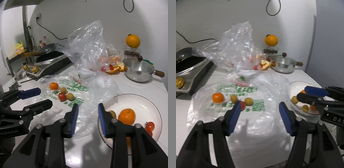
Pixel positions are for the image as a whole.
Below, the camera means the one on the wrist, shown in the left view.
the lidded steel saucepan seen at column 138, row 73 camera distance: 10.8 inches
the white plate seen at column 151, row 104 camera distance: 6.5 inches
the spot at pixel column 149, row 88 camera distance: 10.3 inches
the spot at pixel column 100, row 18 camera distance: 17.9 inches
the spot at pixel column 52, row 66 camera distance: 17.0 inches
